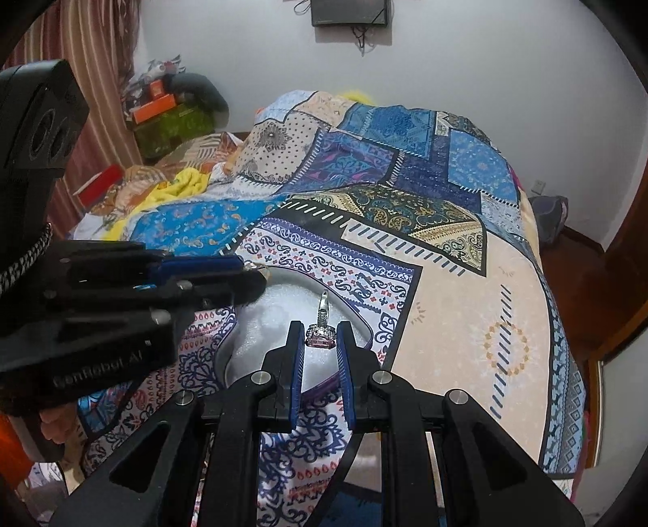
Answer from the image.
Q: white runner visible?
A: Nope
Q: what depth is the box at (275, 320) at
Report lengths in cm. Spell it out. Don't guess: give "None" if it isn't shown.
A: Seventeen centimetres
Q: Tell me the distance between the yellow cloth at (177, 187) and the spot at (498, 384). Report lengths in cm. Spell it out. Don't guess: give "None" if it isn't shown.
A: Seventy-one centimetres
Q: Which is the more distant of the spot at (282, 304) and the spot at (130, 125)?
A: The spot at (130, 125)
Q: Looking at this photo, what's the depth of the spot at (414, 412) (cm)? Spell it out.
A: Six centimetres
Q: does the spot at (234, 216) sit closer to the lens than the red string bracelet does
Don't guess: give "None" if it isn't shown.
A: None
